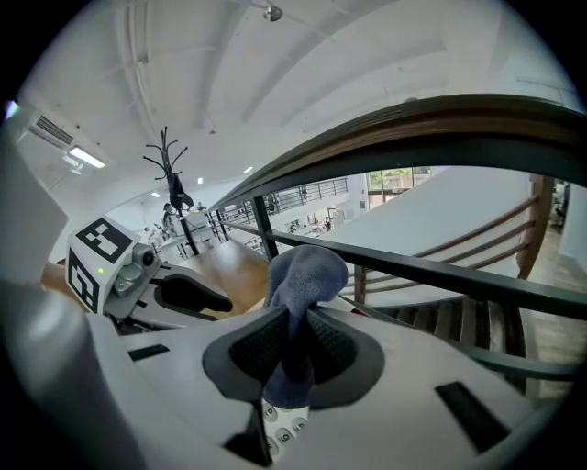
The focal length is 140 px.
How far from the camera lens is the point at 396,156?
12.6 cm

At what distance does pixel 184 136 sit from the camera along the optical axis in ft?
10.220

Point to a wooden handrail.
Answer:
[414, 128]

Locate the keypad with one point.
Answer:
(280,423)

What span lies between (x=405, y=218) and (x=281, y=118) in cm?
522.7

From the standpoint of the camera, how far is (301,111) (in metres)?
3.975

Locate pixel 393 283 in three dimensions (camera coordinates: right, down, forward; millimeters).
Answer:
(1524, 714, 1848)

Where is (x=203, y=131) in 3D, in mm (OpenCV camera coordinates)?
(-2953, -3393, 3327)

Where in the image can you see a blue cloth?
(303, 275)

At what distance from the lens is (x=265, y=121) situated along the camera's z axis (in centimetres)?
404.3

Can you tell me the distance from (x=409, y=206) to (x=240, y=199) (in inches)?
72.01

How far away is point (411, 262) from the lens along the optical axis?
0.191 m

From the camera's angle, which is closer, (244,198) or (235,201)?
(244,198)

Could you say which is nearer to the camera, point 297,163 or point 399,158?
point 399,158

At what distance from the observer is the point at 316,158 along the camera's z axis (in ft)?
0.669

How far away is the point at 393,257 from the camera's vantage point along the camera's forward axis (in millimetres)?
222

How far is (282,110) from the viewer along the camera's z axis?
377.0cm

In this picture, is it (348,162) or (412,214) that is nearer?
(348,162)

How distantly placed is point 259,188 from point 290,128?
19.614 ft

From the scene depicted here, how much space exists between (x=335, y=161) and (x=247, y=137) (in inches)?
226.41
